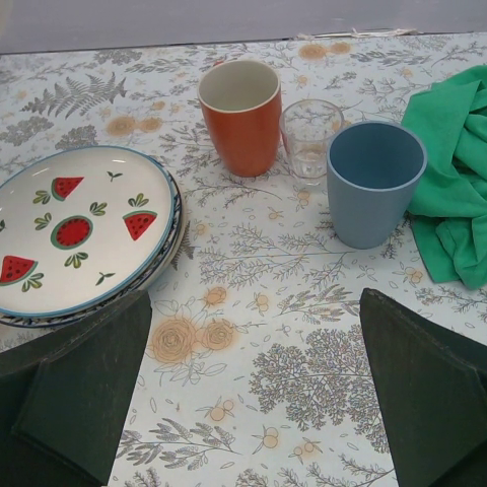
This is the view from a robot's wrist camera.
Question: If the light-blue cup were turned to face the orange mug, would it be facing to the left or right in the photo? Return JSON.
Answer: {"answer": "left"}

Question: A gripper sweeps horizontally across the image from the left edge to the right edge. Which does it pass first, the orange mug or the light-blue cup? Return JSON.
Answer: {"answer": "the orange mug"}

